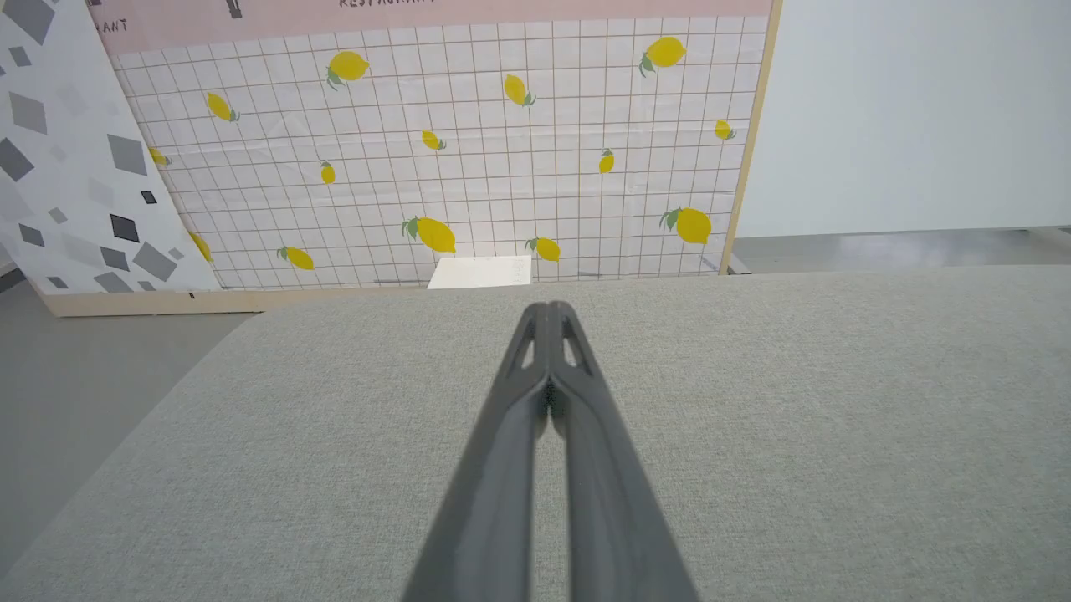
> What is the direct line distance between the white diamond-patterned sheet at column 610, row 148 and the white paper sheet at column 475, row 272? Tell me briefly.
approx 391 millimetres
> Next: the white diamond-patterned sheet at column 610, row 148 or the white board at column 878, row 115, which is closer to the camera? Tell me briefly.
Looks like the white diamond-patterned sheet.
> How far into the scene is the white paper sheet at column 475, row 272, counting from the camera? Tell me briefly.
That's 919 millimetres.
